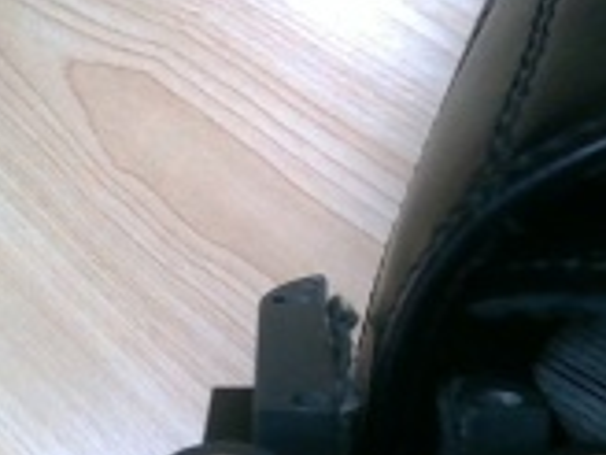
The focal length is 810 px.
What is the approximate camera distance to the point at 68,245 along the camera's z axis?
0.198 metres

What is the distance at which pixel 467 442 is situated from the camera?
0.076 meters

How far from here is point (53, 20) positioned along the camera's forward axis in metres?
0.215

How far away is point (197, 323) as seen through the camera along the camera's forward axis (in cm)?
18.0

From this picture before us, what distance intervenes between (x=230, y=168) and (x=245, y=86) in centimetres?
1.9

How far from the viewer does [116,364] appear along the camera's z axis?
7.31 inches

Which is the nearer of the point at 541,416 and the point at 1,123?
the point at 541,416

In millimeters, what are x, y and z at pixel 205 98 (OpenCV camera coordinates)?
(-23, -30, 192)

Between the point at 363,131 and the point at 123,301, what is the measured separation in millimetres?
68

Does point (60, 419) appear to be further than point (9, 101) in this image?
No

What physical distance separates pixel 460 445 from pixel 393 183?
0.323ft

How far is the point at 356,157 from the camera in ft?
0.574

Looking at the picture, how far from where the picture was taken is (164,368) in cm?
18.1

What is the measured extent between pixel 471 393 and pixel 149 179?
12.9 cm

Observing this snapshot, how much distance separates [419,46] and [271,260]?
0.182ft

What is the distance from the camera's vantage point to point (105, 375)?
18.6 centimetres

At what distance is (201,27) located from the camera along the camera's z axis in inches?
7.76

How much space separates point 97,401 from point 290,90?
8.4cm

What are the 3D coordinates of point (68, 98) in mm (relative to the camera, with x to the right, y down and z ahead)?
(-60, -32, 208)

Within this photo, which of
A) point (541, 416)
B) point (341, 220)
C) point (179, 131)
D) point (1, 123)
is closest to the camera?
point (541, 416)

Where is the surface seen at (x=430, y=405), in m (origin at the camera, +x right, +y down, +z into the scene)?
(0.013, 0.019, 0.082)

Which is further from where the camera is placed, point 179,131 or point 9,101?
point 9,101

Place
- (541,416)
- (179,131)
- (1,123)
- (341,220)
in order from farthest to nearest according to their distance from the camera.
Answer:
(1,123), (179,131), (341,220), (541,416)
